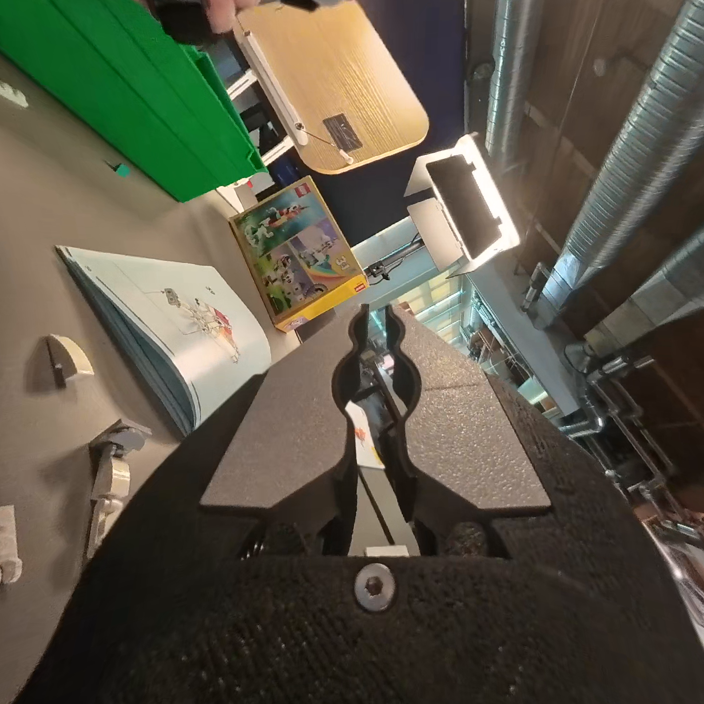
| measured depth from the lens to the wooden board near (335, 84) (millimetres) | 593 |
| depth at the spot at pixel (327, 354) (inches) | 4.1 |
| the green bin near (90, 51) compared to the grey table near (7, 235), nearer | grey table |
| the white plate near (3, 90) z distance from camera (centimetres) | 22.2 |
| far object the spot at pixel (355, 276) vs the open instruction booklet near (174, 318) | spot at pixel (355, 276) |
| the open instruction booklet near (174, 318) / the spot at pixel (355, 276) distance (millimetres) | 278 |
